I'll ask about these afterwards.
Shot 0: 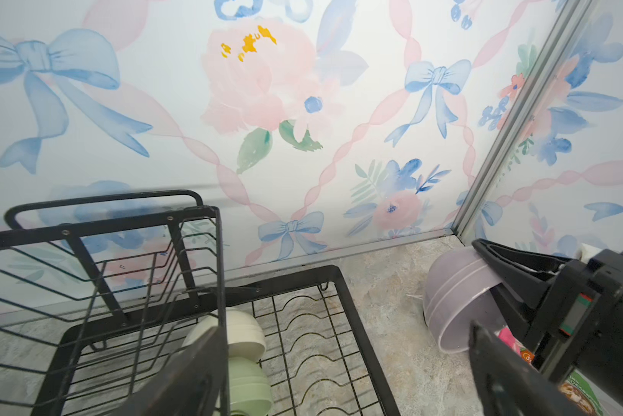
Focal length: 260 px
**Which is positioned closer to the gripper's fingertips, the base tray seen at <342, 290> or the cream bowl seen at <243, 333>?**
the cream bowl

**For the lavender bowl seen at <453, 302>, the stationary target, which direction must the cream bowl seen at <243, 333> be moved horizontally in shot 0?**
right

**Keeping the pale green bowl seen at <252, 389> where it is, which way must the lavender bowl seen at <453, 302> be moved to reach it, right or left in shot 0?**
left

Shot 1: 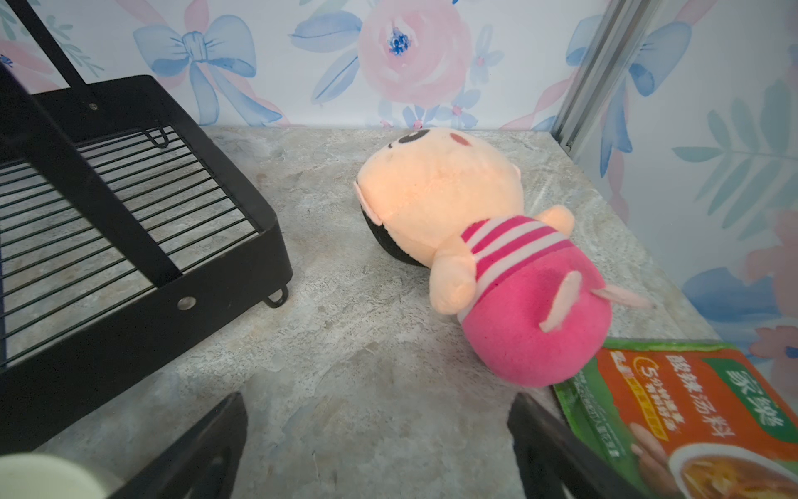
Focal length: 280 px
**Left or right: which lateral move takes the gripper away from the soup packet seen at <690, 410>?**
left

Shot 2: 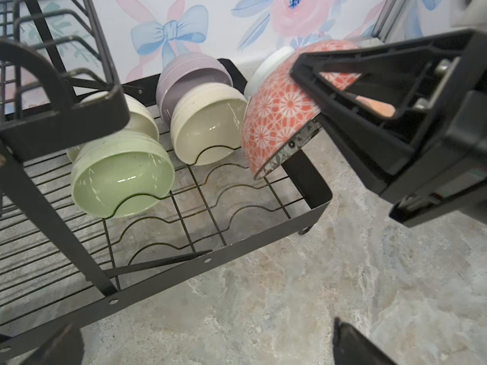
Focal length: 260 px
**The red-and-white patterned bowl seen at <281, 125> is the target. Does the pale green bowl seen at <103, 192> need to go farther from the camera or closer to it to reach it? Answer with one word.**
closer

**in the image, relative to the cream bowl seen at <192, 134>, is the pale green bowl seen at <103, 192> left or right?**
left

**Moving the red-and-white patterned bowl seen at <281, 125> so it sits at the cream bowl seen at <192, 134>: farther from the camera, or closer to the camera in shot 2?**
farther

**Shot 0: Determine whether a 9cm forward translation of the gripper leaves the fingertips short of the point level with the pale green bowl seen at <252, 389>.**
yes

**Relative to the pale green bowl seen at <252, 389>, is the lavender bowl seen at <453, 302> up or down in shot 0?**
up

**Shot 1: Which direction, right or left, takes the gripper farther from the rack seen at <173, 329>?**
right

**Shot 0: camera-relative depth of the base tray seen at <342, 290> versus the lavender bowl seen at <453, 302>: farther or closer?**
farther

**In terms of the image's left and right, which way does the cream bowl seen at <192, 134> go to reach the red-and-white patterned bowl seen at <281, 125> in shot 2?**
right

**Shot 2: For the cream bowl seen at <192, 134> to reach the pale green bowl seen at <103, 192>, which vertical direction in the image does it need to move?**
down

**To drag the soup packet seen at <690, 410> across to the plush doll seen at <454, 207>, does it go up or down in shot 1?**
up

